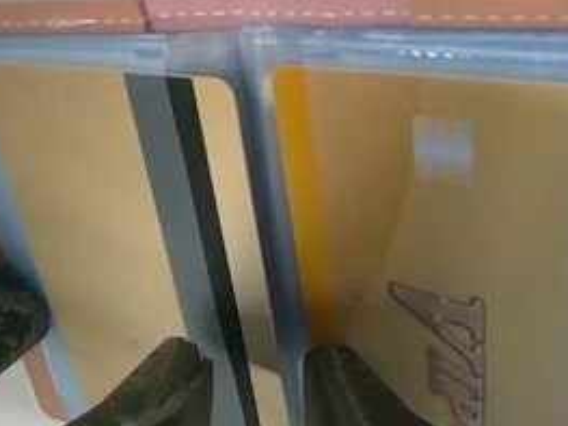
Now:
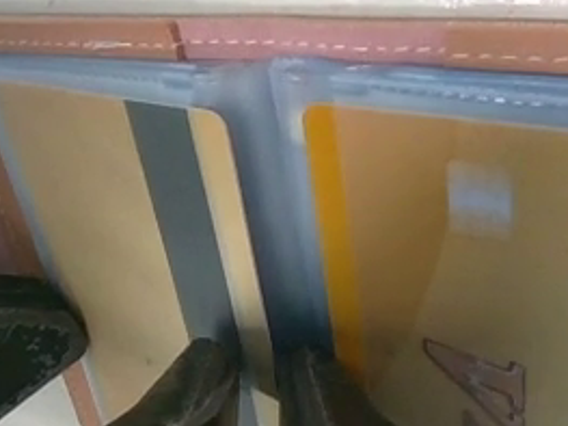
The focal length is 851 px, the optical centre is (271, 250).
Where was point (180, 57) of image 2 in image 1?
[147, 30]
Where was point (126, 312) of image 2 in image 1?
[98, 290]
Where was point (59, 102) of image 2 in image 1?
[30, 80]
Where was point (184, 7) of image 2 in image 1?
out of view
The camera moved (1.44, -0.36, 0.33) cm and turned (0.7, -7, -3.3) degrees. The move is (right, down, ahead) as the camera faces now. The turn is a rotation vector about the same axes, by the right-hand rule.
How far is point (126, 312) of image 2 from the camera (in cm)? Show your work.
Match in image 1: (98, 290)
Lens distortion: small
Without the rotation = (98, 290) rotated by (-0.7, 7, 3.3) degrees = (202, 293)
Parallax in x = 202 − 126 = 76 px
Pixels from centre = 202 − 271 = -69 px
Depth = (focal length × move right − pixels from centre × move ahead) / parallax = (851 × 1.44 − (-69) × 0.33) / 76 = (1225.44 − (-22.77)) / 76 = 1248.21 / 76 = 16.4 cm
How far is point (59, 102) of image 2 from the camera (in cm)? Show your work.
Match in image 1: (30, 80)
Lens distortion: small
Without the rotation = (30, 80) rotated by (-0.7, 7, 3.3) degrees = (149, 85)
Parallax in x = 149 − 59 = 90 px
Pixels from centre = 149 − 271 = -122 px
Depth = (focal length × move right − pixels from centre × move ahead) / parallax = (851 × 1.44 − (-122) × 0.33) / 90 = (1225.44 − (-40.26)) / 90 = 1265.7 / 90 = 14.1 cm
